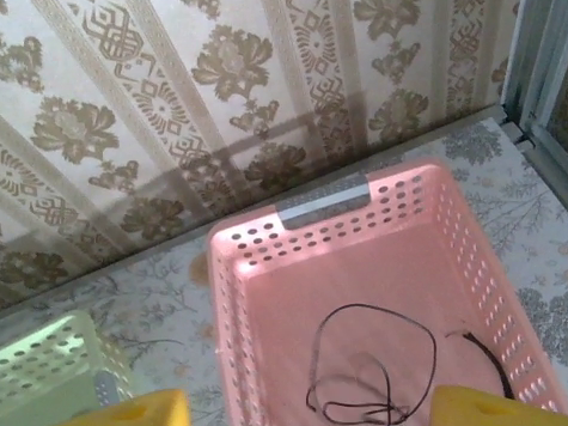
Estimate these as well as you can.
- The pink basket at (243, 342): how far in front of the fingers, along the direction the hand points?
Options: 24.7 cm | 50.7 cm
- 24.7 cm
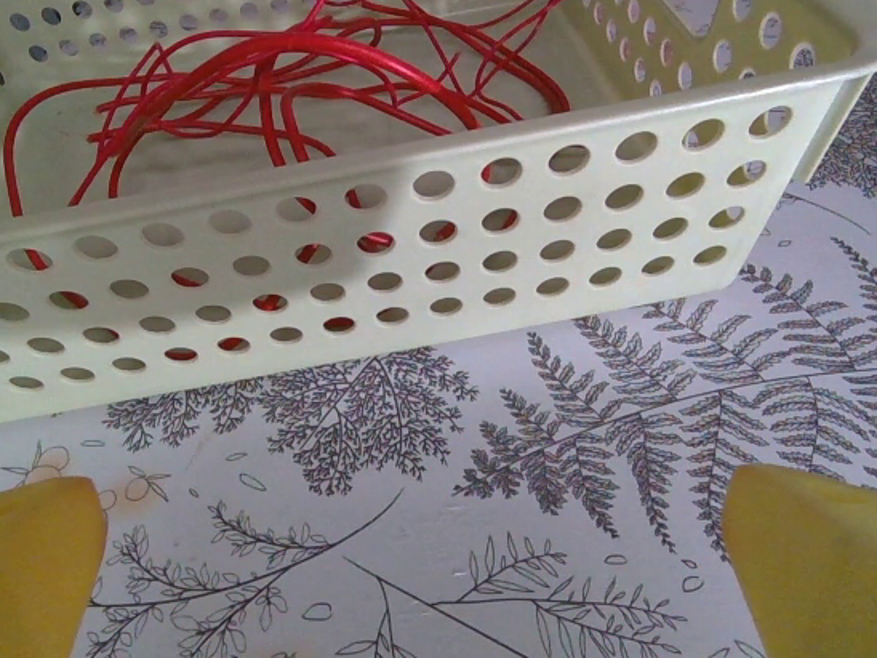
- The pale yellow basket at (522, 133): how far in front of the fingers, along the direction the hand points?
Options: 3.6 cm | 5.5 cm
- 5.5 cm
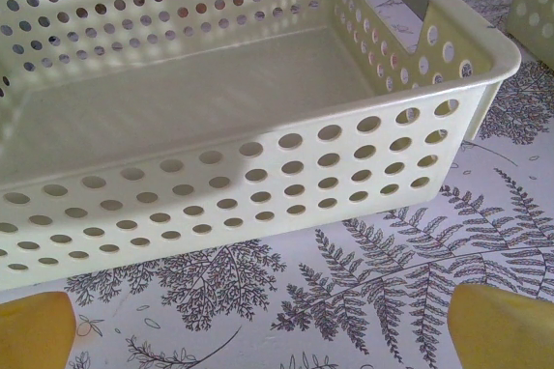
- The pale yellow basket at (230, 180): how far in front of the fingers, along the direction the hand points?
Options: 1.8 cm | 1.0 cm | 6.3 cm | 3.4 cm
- 6.3 cm
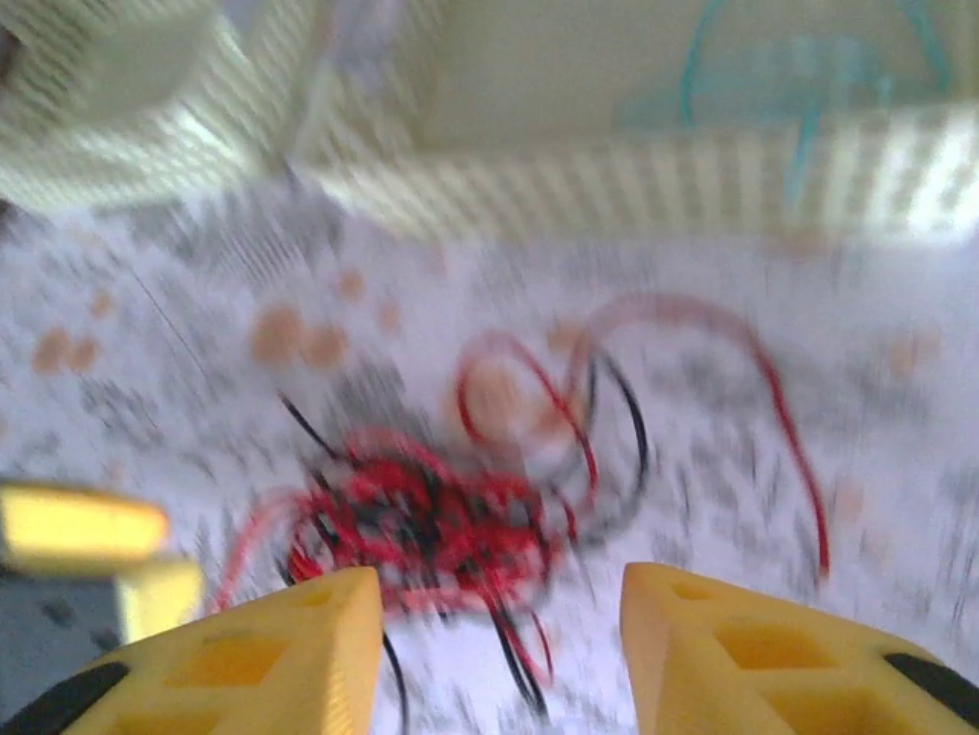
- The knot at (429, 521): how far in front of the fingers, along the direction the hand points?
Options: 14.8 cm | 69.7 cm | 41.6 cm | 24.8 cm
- 14.8 cm
